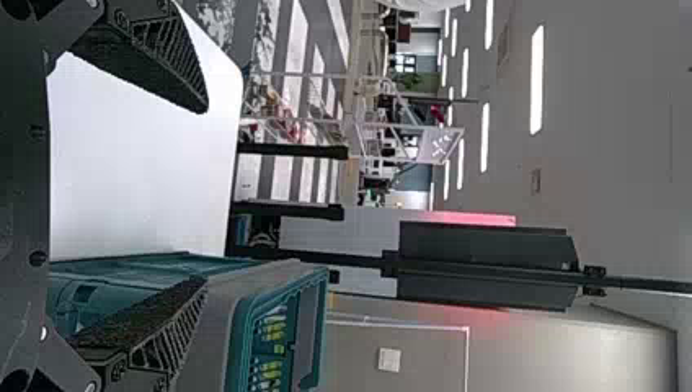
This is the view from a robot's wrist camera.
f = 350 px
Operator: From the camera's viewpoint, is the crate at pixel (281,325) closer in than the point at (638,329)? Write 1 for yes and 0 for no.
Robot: 1
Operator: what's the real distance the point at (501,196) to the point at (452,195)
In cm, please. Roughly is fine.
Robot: 139 centimetres
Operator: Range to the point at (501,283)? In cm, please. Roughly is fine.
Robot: 140 centimetres
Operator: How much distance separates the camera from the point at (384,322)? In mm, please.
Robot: 2011 millimetres
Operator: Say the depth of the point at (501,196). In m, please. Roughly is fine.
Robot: 4.67 metres
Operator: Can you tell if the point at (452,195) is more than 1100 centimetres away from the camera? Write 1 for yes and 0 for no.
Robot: 0
